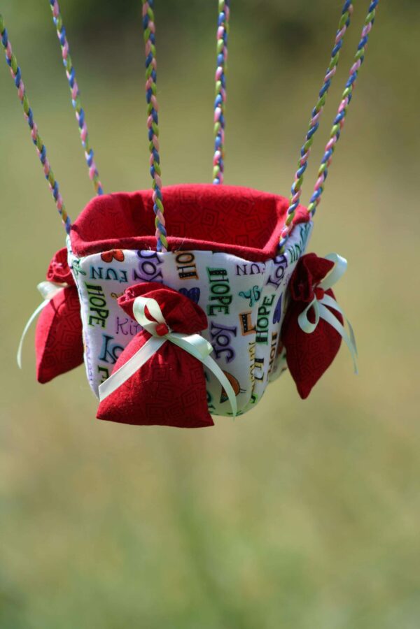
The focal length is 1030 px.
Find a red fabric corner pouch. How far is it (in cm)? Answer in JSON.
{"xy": [162, 371], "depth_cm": 51.4}
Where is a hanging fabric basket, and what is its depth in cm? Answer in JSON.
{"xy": [192, 273], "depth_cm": 52.1}
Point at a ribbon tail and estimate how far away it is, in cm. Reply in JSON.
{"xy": [206, 360], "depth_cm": 52.3}
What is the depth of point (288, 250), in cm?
54.1
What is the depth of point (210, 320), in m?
0.539
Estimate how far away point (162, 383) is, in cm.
51.3
